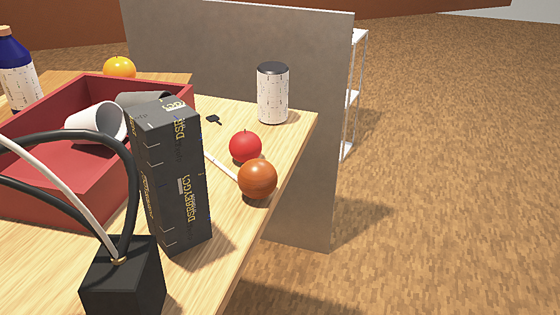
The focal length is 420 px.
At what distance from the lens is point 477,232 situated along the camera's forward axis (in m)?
1.815

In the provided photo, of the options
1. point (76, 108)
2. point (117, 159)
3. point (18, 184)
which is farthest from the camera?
point (76, 108)

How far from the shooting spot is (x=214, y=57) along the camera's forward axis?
4.521ft

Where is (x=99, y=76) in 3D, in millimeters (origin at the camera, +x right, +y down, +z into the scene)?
(-394, -176, 920)

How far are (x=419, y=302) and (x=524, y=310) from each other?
361 millimetres

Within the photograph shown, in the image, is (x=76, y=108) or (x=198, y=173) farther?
(x=76, y=108)

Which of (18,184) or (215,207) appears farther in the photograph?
(215,207)

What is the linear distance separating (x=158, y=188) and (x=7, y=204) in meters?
0.285

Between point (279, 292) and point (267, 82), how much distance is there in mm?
944

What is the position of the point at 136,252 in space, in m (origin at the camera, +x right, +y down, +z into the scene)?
(-0.156, 0.104, 0.459)

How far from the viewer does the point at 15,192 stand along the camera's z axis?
615 millimetres

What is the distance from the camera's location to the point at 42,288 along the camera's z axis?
544 millimetres

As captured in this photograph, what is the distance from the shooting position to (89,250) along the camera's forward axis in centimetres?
59.9

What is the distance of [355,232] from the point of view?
5.923 feet

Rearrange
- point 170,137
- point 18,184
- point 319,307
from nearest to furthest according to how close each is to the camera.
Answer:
point 18,184
point 170,137
point 319,307

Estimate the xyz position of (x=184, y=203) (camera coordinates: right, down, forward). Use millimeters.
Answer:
(-126, 61, 559)

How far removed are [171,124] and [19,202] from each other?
0.310m

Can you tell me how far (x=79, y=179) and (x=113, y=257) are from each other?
34.1 cm

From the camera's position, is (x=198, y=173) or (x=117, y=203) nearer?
(x=198, y=173)

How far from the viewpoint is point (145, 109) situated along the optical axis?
51.7 centimetres

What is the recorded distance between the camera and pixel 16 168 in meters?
0.754

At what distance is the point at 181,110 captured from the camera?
0.515m

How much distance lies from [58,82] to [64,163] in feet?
1.329
